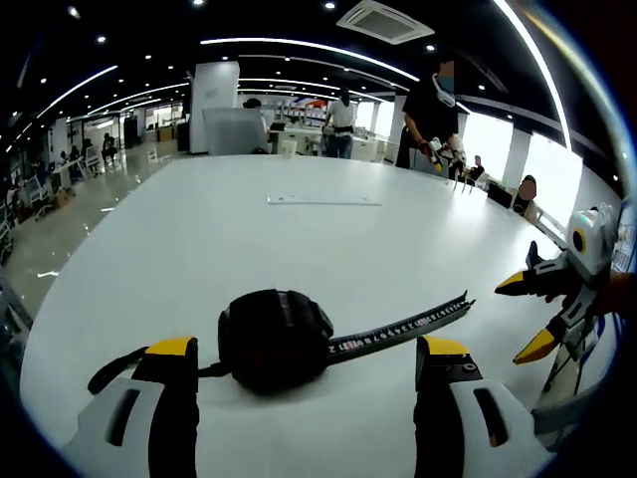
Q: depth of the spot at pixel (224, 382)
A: 14.9 cm
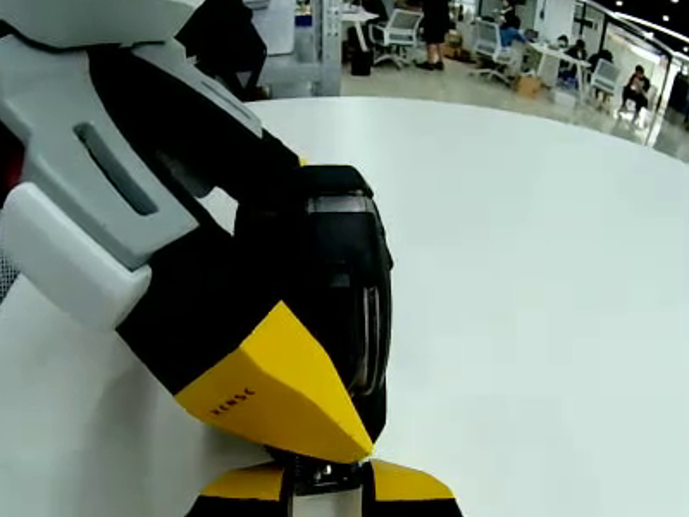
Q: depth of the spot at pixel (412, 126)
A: 40.1 cm
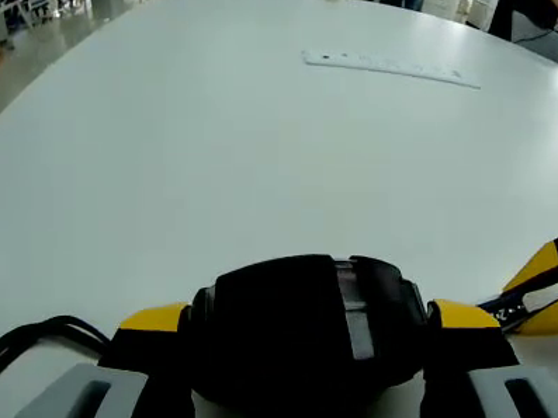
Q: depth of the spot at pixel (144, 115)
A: 27.7 cm
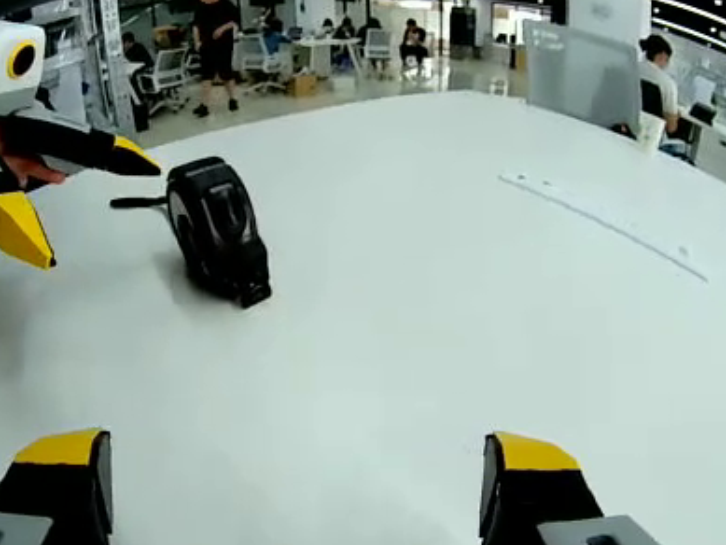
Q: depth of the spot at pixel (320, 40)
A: 444.1 cm
